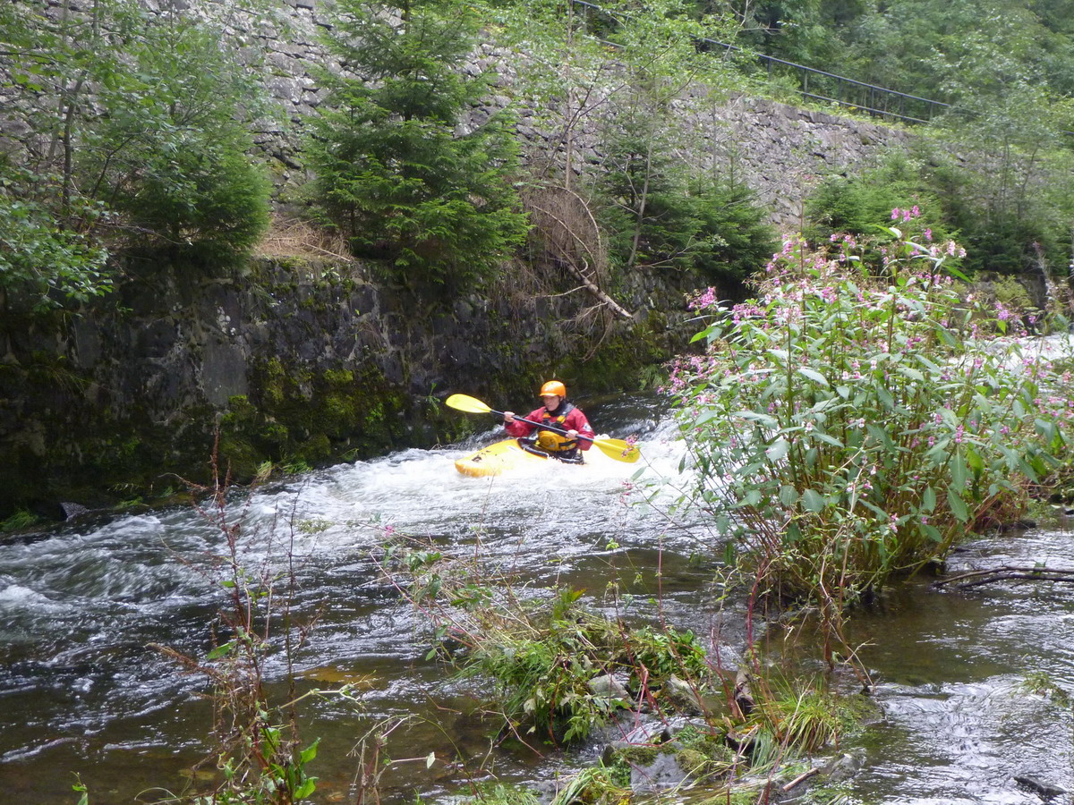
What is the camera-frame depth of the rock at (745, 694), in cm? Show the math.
Edges: (738, 670), (749, 714)
Actual size parallel to the image plane ≈ 15.6 cm
Apparent size = √((749 - 738)² + (714 - 670)²) = 45 px
Focal length ≈ 1460 px
Depth = focal length · actual size / apparent size = 1460 · 15.6 / 45 = 506.1 cm
